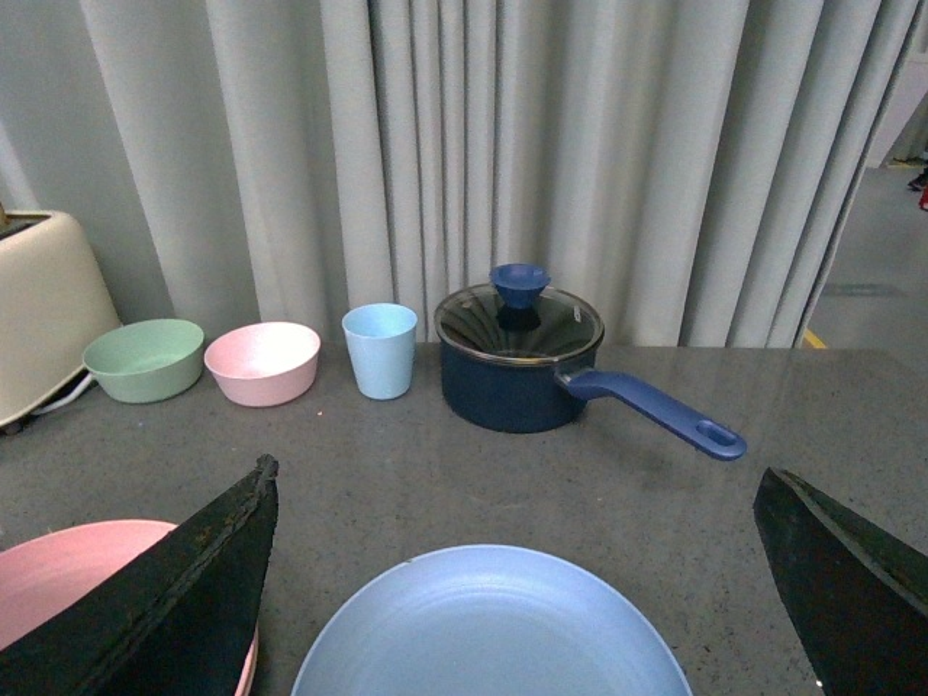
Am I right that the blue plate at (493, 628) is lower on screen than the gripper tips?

Yes.

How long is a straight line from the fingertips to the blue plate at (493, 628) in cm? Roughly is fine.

The fingertips are 31 cm from the blue plate at (493, 628).

